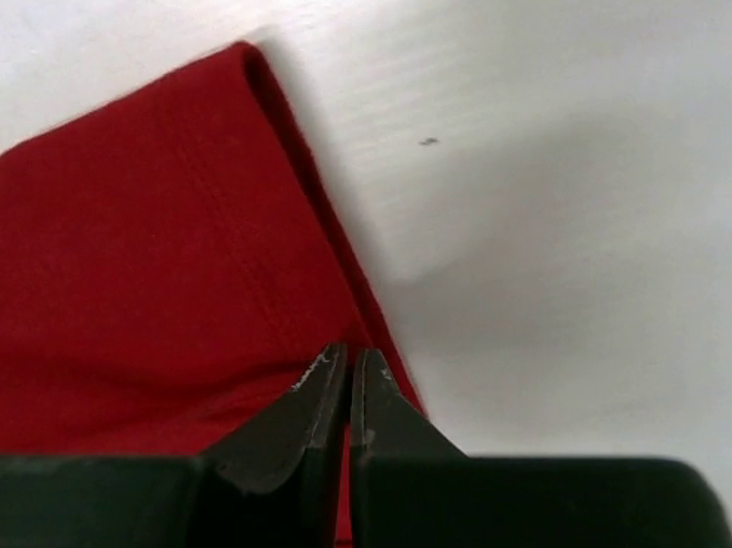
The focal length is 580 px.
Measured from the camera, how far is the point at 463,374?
189mm

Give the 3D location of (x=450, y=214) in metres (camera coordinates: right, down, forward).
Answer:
(0.023, -0.016, 0.162)

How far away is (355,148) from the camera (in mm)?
156

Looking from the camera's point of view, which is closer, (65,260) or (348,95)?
(348,95)

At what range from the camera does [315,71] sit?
14.7cm

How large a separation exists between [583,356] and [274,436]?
0.125 m

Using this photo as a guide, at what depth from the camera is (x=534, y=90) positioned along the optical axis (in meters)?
0.142

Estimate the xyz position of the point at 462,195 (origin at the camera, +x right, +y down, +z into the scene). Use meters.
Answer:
(0.026, -0.021, 0.158)

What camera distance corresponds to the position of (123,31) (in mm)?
148

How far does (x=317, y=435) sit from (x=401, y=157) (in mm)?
90

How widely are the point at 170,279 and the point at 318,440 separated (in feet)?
0.332

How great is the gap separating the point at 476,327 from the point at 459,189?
46mm

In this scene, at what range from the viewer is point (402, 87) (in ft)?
0.481

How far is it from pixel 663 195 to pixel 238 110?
0.370 ft

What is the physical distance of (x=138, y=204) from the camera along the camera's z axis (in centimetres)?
16.2

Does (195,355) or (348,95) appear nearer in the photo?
(348,95)

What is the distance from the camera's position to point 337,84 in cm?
14.8

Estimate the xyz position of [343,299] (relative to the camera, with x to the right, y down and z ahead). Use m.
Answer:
(-0.006, 0.007, 0.169)

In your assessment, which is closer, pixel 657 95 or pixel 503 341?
pixel 657 95

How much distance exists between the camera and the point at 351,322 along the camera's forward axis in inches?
6.75

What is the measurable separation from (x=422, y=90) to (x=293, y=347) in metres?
0.082
